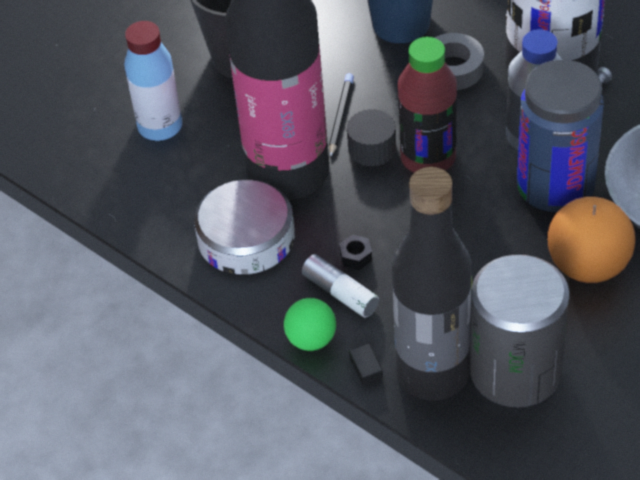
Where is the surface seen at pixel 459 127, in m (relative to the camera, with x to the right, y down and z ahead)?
(0.128, -0.103, 1.528)

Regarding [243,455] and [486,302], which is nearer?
[486,302]

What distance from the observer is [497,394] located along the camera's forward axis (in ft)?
4.33

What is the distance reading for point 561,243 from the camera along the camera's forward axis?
1.37 meters

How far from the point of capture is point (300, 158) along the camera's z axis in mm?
1446

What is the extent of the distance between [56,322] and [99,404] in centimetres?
16.2

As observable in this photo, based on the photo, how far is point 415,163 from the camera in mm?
1485

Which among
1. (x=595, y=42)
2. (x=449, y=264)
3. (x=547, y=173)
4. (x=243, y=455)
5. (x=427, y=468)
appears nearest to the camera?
(x=449, y=264)

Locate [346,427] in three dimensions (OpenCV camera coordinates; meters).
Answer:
(0.036, 0.253, 2.239)

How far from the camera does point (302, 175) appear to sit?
146.3 centimetres

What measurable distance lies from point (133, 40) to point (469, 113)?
318mm

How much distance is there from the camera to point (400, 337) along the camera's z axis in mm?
1296

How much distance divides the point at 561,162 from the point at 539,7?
0.521 ft

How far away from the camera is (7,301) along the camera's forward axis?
2411 millimetres

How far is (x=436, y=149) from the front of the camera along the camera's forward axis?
1.47 meters

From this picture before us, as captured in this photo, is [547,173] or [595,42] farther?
[595,42]

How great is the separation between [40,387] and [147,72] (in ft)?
3.08
